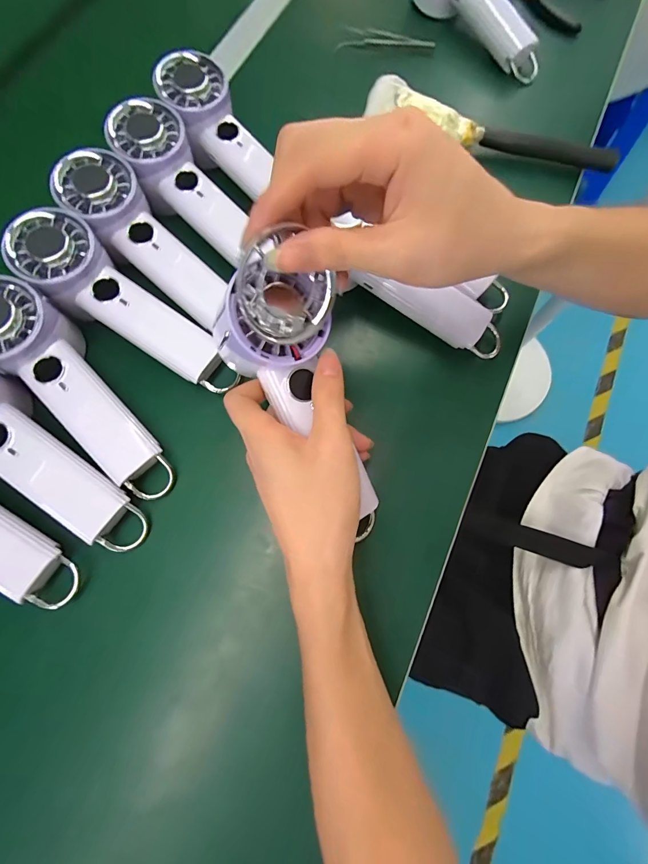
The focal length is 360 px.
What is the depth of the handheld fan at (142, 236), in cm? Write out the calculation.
Edge pixels: (61, 157), (223, 298)
Real span parallel to the image plane ≈ 18.1 cm
Span in the image = √((223 − 61)² + (298 − 157)²) = 215 px
Distance from the camera = focal length × real span ÷ span in the image = 360 × 18.1 ÷ 215 = 30.3 cm
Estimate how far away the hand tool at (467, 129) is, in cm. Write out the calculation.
Edge pixels: (370, 92), (612, 171)
Real span parallel to the image plane ≈ 24.8 cm
Span in the image = √((612 − 370)² + (171 − 92)²) = 255 px
Distance from the camera = focal length × real span ÷ span in the image = 360 × 24.8 ÷ 255 = 35.0 cm
